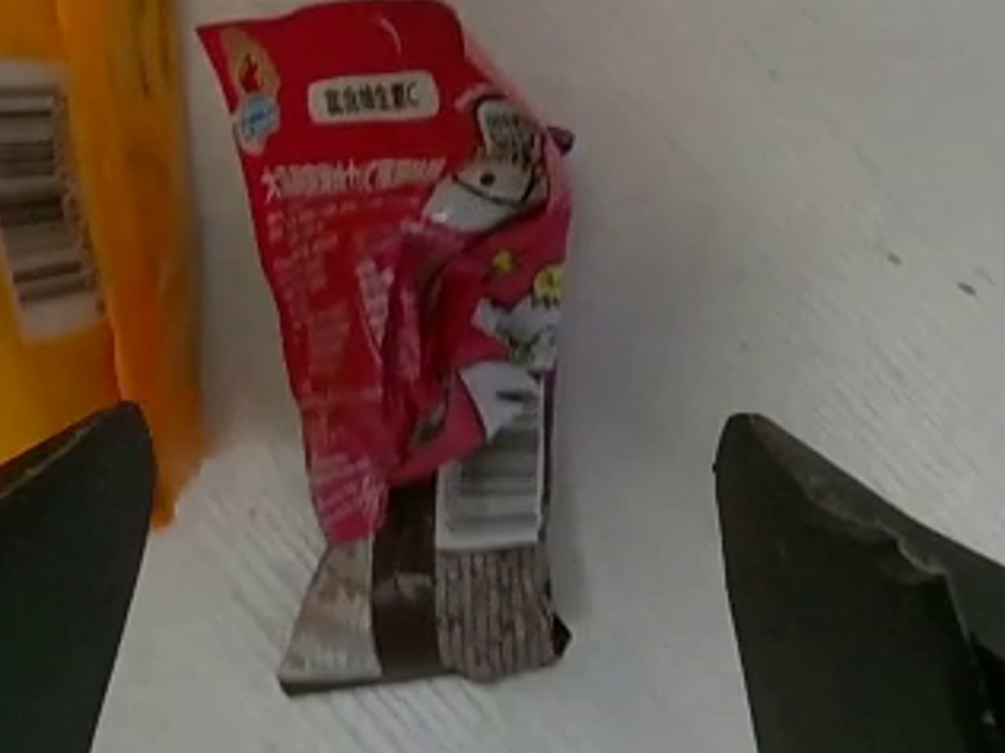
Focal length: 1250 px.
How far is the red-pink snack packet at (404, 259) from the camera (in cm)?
23.4
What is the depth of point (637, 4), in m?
0.255
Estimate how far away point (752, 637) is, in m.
0.134
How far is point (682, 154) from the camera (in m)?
0.254
